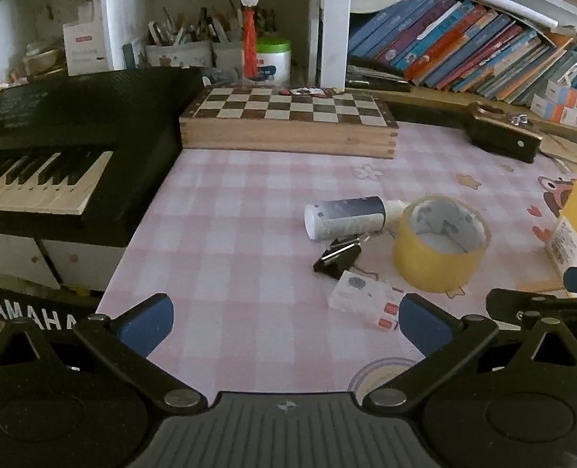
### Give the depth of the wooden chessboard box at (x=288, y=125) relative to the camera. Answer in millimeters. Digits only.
426

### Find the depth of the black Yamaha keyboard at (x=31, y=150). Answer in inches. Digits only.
16

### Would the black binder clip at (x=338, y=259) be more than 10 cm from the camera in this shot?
Yes.

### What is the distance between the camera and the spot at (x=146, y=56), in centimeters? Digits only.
64

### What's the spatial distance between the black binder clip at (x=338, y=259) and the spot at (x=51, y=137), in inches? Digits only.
18

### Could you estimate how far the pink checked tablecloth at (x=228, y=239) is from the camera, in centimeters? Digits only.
32

